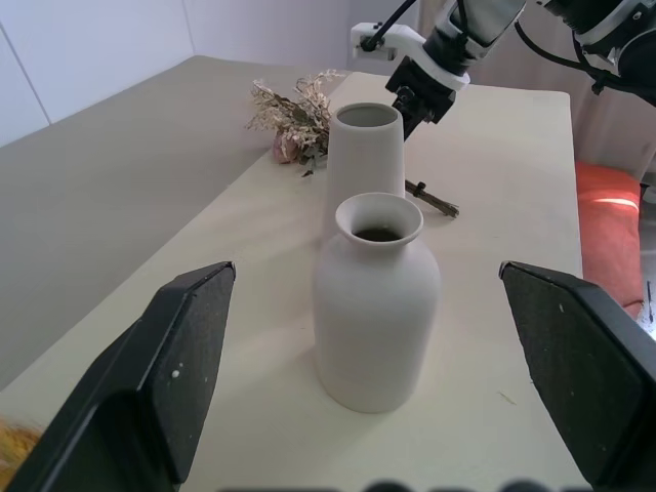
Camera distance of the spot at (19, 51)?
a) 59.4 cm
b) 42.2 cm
a)
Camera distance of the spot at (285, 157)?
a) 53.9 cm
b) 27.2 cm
a)
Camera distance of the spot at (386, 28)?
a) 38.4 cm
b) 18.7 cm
a)
